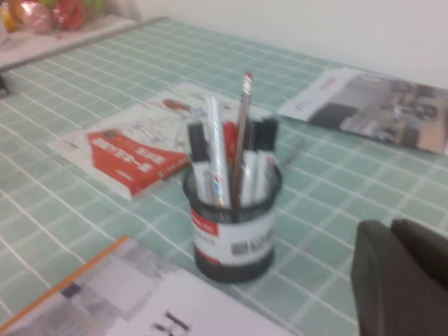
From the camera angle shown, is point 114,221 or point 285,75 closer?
point 114,221

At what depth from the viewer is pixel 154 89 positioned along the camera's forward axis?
780 mm

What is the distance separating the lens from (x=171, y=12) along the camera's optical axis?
3.693ft

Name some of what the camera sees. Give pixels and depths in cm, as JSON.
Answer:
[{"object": "holder", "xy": [232, 237], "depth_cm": 36.8}]

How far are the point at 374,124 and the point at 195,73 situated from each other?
0.37 m

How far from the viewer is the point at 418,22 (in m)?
0.70

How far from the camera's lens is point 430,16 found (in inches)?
26.77

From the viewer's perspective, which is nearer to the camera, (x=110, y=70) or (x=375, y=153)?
(x=375, y=153)

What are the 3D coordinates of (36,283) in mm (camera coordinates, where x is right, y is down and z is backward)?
(-177, 108, -415)

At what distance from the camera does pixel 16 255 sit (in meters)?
0.45

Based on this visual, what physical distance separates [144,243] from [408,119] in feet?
1.40

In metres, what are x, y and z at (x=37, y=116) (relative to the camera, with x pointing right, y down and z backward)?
(-0.302, -0.094, -0.710)

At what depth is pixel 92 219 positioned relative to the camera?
48.7cm

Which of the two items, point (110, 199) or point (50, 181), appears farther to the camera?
point (50, 181)

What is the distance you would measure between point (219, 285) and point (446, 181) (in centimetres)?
31.4

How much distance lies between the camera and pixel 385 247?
95 mm

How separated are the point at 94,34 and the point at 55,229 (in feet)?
2.42

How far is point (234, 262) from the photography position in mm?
387
